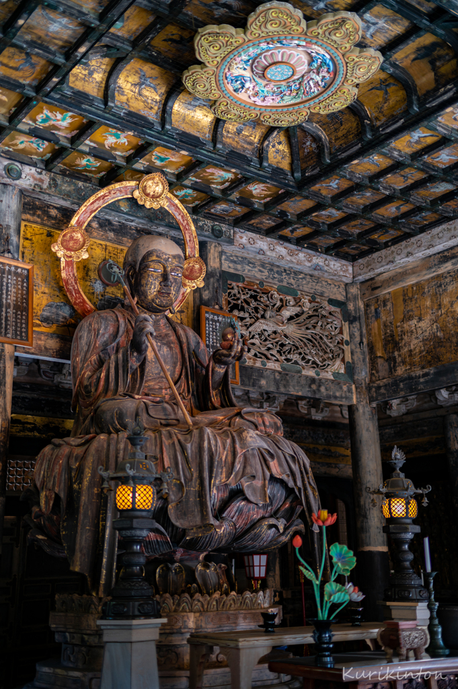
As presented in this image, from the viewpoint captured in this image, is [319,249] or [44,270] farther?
[319,249]

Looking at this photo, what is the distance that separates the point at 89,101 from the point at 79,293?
1508 mm

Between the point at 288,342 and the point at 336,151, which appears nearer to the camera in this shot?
the point at 336,151

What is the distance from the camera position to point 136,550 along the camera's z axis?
3318 millimetres

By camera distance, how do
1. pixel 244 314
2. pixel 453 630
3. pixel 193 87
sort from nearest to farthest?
1. pixel 453 630
2. pixel 193 87
3. pixel 244 314

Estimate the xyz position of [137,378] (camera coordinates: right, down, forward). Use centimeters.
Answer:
(-70, 26, 504)

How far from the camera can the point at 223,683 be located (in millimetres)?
3842

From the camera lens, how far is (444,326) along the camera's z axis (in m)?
6.47

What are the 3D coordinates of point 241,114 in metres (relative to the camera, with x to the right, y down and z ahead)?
(0.09, -1.78, 5.10)

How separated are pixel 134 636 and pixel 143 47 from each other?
3.69m

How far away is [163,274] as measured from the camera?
5398mm

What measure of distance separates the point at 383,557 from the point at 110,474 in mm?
3996

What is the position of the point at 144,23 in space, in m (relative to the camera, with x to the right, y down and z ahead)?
(-0.56, -2.12, 4.36)

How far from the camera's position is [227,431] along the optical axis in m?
4.50

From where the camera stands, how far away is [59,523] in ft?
14.2

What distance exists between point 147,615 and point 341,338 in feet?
14.7

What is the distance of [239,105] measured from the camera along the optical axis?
196 inches

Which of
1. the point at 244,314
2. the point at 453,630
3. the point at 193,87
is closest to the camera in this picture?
the point at 453,630

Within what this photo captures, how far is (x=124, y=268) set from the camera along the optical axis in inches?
217

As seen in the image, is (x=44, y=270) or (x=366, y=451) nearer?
(x=44, y=270)

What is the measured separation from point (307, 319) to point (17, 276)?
3.06 m

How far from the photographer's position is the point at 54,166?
563cm

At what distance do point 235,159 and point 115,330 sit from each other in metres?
1.77
